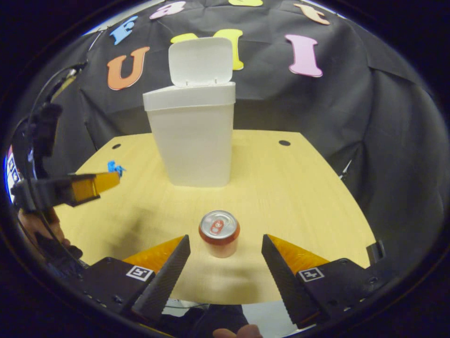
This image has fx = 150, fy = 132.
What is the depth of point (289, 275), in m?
0.07
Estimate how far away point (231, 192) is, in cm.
38.3
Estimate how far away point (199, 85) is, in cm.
34.6
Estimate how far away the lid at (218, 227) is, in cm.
19.1
